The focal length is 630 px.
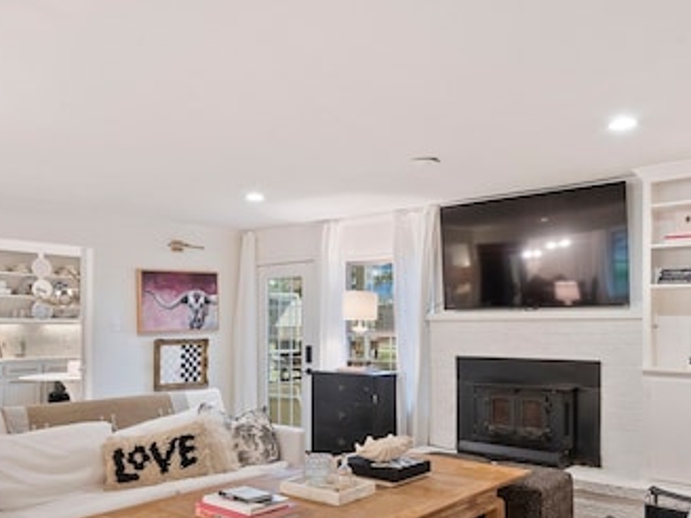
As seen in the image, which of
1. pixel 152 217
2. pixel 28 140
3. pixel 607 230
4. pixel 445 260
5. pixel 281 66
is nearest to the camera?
pixel 281 66

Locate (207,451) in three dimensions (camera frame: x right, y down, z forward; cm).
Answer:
(-80, 113, 363)

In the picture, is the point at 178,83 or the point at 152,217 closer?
the point at 178,83

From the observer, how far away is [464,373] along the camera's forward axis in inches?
209

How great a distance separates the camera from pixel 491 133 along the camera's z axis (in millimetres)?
3612

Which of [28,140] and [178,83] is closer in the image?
[178,83]

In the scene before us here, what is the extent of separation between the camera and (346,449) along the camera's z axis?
5735 millimetres

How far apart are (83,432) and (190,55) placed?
2097 mm

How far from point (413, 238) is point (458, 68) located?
10.1ft

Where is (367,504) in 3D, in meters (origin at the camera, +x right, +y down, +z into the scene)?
(0.10, 1.05, 2.61)

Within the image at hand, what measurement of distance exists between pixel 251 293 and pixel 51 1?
5.06 meters

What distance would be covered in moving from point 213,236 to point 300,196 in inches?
83.3

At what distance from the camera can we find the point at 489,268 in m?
5.20

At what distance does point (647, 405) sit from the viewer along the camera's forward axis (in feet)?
13.3

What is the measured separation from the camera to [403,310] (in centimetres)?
568

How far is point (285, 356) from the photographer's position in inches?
270

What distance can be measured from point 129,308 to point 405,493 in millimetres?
4379

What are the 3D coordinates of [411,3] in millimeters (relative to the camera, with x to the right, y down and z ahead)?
(228, -846, 2226)

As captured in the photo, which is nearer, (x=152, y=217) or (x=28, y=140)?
(x=28, y=140)

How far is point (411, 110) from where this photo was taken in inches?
128

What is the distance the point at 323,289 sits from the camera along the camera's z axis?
6359 millimetres

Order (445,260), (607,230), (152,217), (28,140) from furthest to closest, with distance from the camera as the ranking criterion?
(152,217) > (445,260) > (607,230) > (28,140)

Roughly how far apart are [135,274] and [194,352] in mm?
1053
